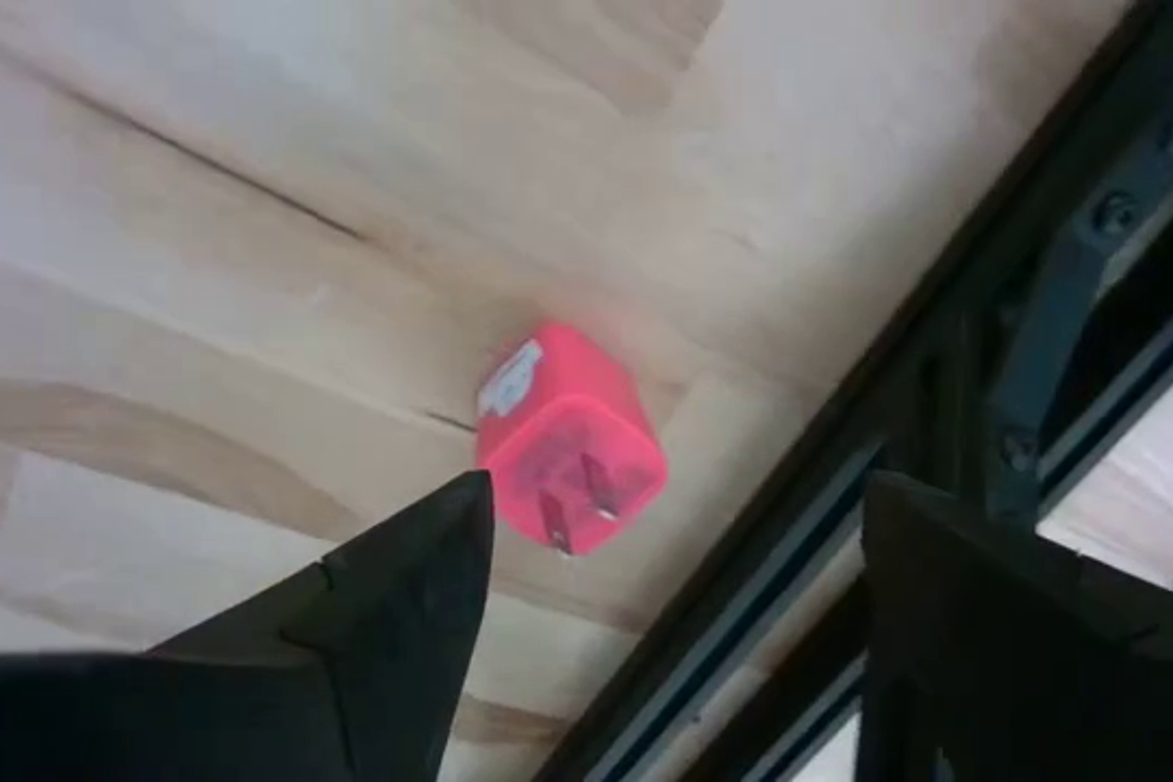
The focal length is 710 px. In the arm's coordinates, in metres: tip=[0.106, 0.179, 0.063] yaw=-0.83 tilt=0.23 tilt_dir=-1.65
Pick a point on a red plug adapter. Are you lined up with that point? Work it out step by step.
Red plug adapter: pixel (570, 455)
Spot straight below the gripper: (618, 299)
Error right in the picture ≈ -0.017 m
Error up in the picture ≈ -0.017 m
Picture right, in the arm's axes = (cos(yaw), sin(yaw)) = (cos(-0.83), sin(-0.83)) = (0.675, -0.738)
Picture up, in the arm's axes = (-sin(yaw), cos(yaw)) = (0.738, 0.675)
Move = error right × picture right + error up × picture up = -0.017 × (0.675, -0.738) + (-0.017) × (0.738, 0.675) = (-0.024, 0.001) m
Goal = tip + move = (0.106, 0.179) + (-0.024, 0.001) = (0.082, 0.180) m
Distance to move = √((-0.024)² + 0.001²) = 0.024 m
Lined up (within 0.02 m)? 0.024 ≥ 0.02, so no
